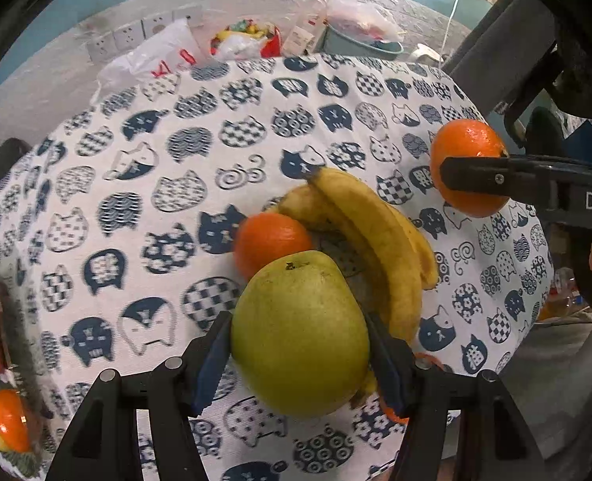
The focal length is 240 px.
<question>The surface at column 157, row 213 from the cat-print tablecloth located at column 140, row 207, distance? Answer in a sentence.</question>
<answer>The 3D distance between the surface at column 157, row 213 and the cat-print tablecloth located at column 140, row 207 comes to 1.6 cm.</answer>
<question>The green pear located at column 298, row 337 from the surface at column 441, row 266, distance? Answer in a sentence.</question>
<answer>The 3D distance between the green pear located at column 298, row 337 and the surface at column 441, row 266 comes to 17.5 cm.</answer>
<question>The surface at column 425, row 99 from the surface at column 462, row 283, distance? Answer in a sentence.</question>
<answer>The 3D distance between the surface at column 425, row 99 and the surface at column 462, row 283 comes to 25.2 cm.</answer>
<question>The surface at column 271, row 247 from the surface at column 141, row 305, distance? Answer in a sentence.</question>
<answer>The 3D distance between the surface at column 271, row 247 and the surface at column 141, row 305 comes to 10.0 cm.</answer>
<question>Work out which of the green pear located at column 298, row 337 and the cat-print tablecloth located at column 140, row 207 is closer to the camera. Answer in a sentence.</question>
<answer>Of the two, the green pear located at column 298, row 337 and the cat-print tablecloth located at column 140, row 207, the one nearest the camera is the green pear.</answer>
<question>For this image, is the surface at column 157, row 213 less than 8 cm away from the camera?</question>
<answer>nope</answer>
<question>Estimate depth: the surface at column 441, row 266. Answer in a sentence.</question>
<answer>The z-distance from the camera to the surface at column 441, row 266 is 19.4 cm.</answer>
